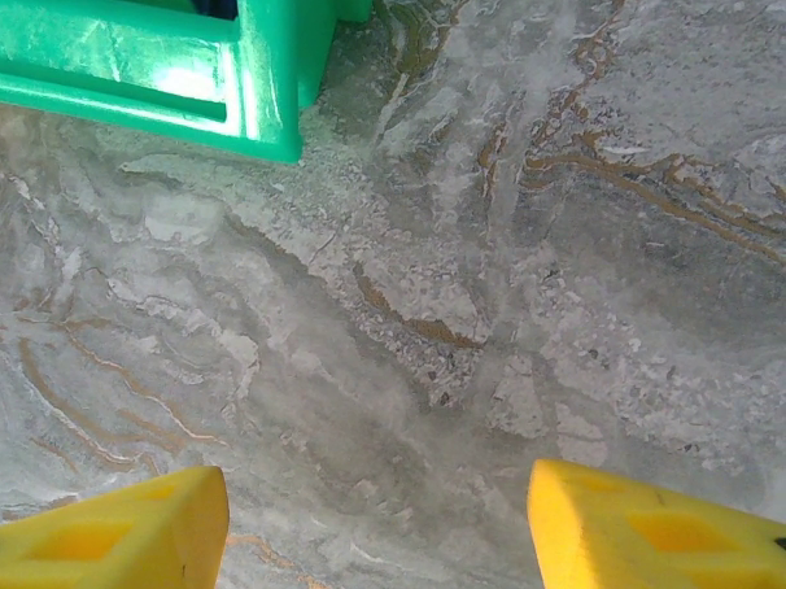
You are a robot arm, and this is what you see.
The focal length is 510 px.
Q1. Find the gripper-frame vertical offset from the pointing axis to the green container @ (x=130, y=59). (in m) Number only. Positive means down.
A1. -0.072

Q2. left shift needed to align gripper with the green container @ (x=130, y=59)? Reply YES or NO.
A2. YES

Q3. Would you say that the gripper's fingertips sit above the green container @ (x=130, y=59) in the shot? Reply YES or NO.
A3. NO

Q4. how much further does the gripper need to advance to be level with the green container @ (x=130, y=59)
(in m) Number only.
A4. 0.058

